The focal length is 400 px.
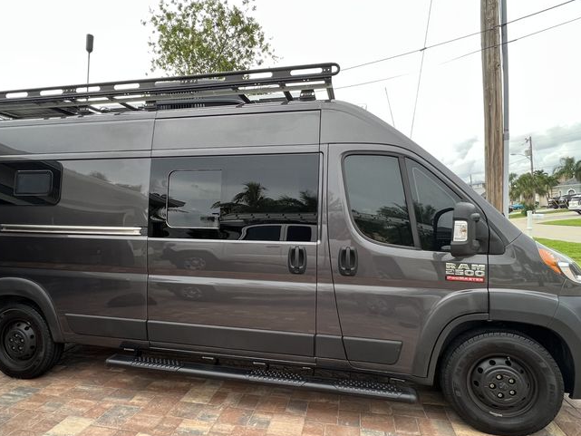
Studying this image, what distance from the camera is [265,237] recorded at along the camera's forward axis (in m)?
3.20

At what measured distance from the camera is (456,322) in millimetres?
2977

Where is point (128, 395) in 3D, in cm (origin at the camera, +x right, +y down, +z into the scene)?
(-146, 160, 351)

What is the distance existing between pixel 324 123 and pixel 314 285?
1.28m

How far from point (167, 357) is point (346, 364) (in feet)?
5.90

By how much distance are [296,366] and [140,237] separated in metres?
1.72

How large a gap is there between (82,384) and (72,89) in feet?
9.18

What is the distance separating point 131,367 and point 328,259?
2.02 m

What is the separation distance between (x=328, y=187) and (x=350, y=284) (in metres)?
0.76

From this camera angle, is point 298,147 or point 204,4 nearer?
point 298,147

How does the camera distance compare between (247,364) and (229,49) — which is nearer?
(247,364)

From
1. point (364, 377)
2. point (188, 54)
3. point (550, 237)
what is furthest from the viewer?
point (550, 237)

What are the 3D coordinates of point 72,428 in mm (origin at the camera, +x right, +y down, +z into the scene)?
(-1666, 1610, 2947)

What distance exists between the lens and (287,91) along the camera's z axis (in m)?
3.44

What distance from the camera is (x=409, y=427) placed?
312 cm

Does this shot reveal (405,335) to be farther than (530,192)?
No

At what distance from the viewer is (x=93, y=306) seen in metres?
3.55

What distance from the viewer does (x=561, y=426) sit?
10.5 feet

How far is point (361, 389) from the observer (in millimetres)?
3058

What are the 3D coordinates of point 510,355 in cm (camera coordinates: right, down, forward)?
(157, 99, 298)

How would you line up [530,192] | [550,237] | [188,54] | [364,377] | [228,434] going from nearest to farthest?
1. [228,434]
2. [364,377]
3. [188,54]
4. [550,237]
5. [530,192]

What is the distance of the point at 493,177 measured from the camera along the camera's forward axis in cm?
583

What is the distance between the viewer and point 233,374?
10.7 feet
